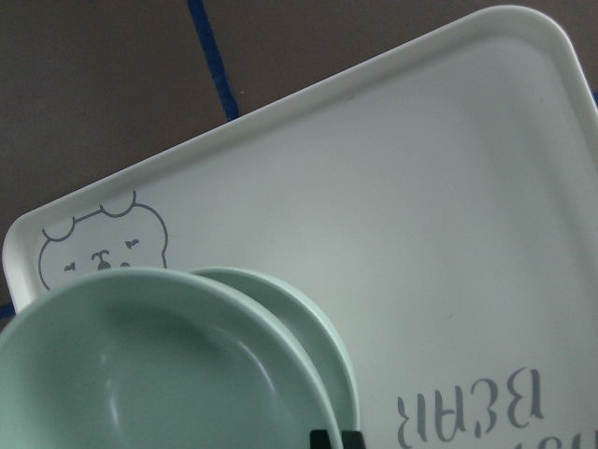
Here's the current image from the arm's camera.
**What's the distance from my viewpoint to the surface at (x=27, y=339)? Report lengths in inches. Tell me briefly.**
Seen from the camera, the surface at (x=27, y=339) lies at a depth of 7.1 inches.

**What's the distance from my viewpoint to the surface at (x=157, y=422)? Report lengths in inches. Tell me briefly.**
Seen from the camera, the surface at (x=157, y=422) lies at a depth of 7.6 inches.

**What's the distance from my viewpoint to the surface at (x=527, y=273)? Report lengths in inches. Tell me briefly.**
Seen from the camera, the surface at (x=527, y=273) lies at a depth of 8.8 inches.

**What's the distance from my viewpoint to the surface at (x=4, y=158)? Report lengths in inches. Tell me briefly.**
Seen from the camera, the surface at (x=4, y=158) lies at a depth of 12.8 inches.

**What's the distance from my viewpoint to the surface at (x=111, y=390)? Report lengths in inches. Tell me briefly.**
Seen from the camera, the surface at (x=111, y=390) lies at a depth of 7.6 inches.

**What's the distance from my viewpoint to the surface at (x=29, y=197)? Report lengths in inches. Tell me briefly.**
Seen from the camera, the surface at (x=29, y=197) lies at a depth of 12.6 inches.

